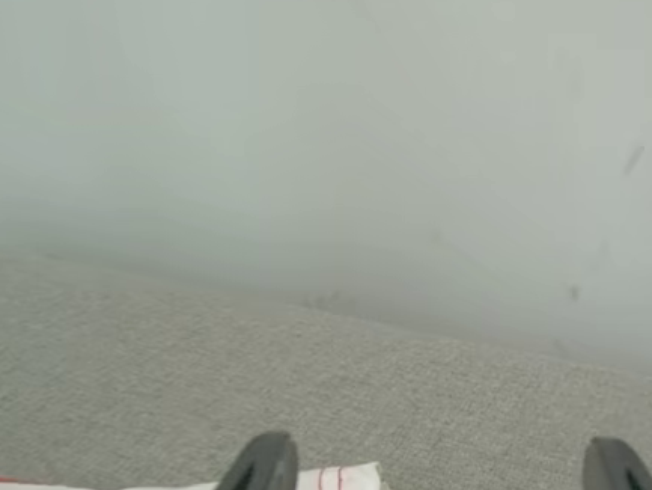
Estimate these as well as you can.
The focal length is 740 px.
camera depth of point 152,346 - 0.31 meters
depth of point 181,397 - 0.28 meters
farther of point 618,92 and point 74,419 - point 618,92
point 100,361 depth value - 0.30 meters
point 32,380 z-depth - 0.30 meters
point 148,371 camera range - 0.29 meters
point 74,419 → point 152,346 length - 0.04 meters
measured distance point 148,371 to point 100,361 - 0.02 meters
